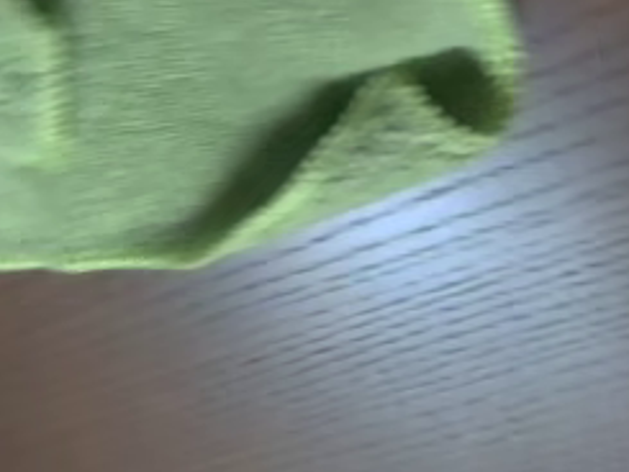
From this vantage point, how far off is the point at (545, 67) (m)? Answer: approximately 0.145 m
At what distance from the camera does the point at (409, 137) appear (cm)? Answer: approximately 12.7 cm
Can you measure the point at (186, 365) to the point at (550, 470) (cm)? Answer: approximately 9.5 cm
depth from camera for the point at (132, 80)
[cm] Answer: approximately 14.3 cm
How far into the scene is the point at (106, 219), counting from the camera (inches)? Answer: approximately 6.4 in
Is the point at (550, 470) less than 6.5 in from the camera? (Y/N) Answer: N
